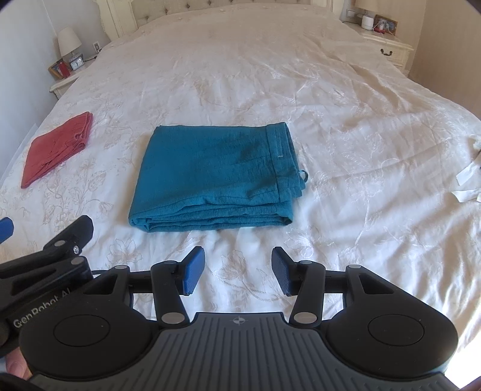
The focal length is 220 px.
The longest measurement of the teal pants at pixel (217,177) is around 33.7 cm.
